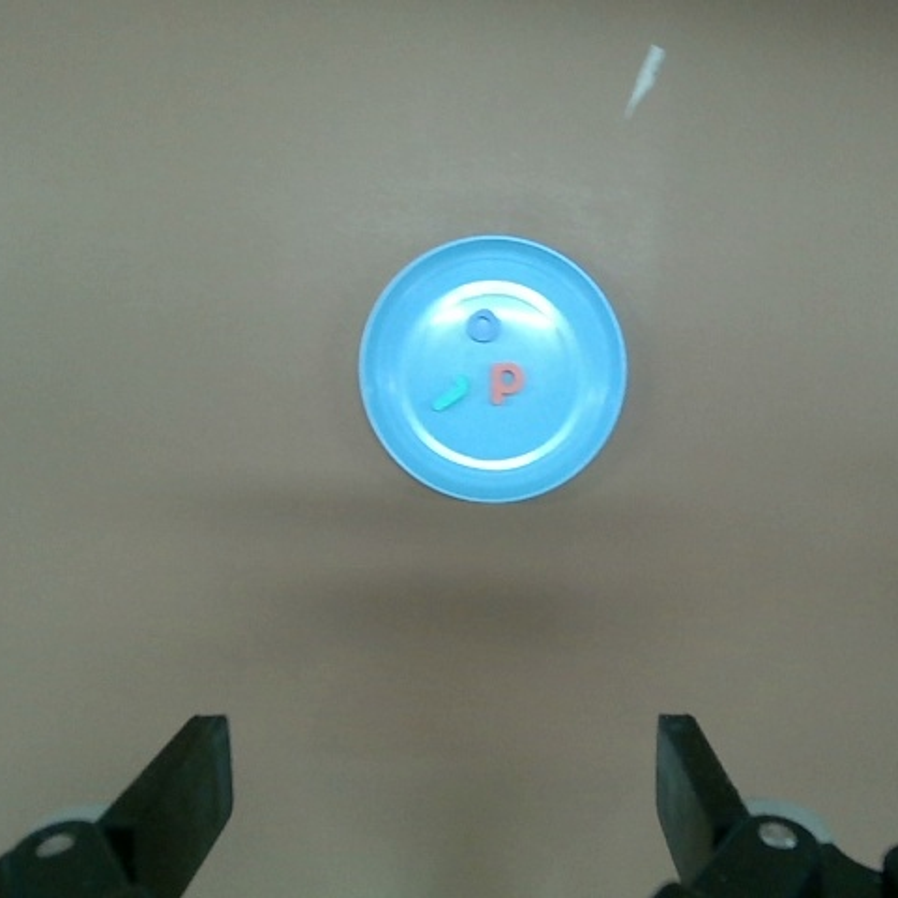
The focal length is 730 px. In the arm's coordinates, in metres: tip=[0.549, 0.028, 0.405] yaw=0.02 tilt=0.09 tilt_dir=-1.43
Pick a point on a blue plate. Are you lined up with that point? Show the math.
Blue plate: at (545, 438)
Where the gripper would land: (473, 444)
Error right in the picture ~ 0.056 m
Error up in the picture ~ 0.004 m
Picture right, in the arm's axes = (cos(yaw), sin(yaw)) = (cos(0.02), sin(0.02)) = (1.000, 0.020)
Picture up, in the arm's axes = (-sin(yaw), cos(yaw)) = (-0.020, 1.000)
Move = error right * picture right + error up * picture up = 0.056 * (1.000, 0.020) + 0.004 * (-0.020, 1.000) = (0.056, 0.005) m
Target = tip + move = (0.549, 0.028) + (0.056, 0.005) = (0.605, 0.033) m
Distance to move = sqrt(0.056**2 + 0.005**2) = 0.056 m
Lined up (within 0.02 m)? 0.056 >= 0.02, so no
